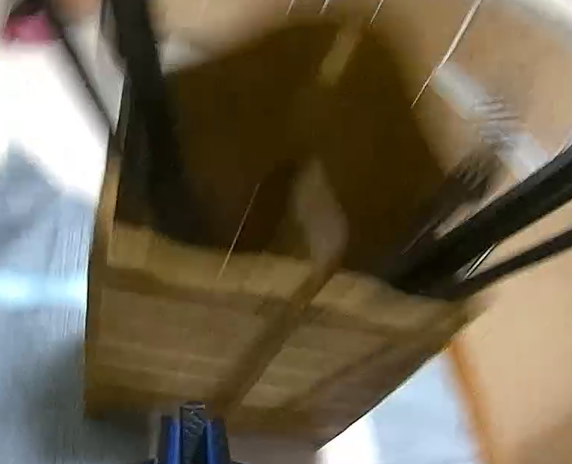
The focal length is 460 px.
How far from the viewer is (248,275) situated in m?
0.14

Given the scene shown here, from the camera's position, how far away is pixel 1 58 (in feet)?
4.26

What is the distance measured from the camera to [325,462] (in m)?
0.23

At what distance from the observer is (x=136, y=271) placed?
13.5 centimetres

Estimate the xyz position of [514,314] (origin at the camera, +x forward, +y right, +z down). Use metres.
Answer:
(0.692, 0.382, 0.117)

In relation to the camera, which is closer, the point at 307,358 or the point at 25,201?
the point at 307,358

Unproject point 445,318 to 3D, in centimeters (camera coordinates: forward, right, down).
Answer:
(17.0, 6.3, 3.1)

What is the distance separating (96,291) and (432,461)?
0.23 m

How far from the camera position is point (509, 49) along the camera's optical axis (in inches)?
30.63

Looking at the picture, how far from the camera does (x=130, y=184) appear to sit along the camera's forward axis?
0.14 metres

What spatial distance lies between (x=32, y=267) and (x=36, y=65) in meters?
1.41

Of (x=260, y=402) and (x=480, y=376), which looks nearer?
(x=260, y=402)

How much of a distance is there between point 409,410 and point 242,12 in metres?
2.02

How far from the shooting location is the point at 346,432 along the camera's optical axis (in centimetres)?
25.2

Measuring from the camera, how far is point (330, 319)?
0.535 ft

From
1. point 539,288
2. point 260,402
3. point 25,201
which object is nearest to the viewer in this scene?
point 260,402

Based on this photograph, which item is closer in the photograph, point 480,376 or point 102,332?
point 102,332

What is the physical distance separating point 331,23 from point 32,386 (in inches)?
8.40

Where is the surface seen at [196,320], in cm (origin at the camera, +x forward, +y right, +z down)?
(15.6, -3.1, 3.1)

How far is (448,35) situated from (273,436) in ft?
3.28

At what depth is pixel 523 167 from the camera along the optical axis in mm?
727

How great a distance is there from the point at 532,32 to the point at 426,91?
764mm

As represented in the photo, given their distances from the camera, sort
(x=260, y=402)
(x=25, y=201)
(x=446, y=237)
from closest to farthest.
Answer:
(x=446, y=237)
(x=260, y=402)
(x=25, y=201)
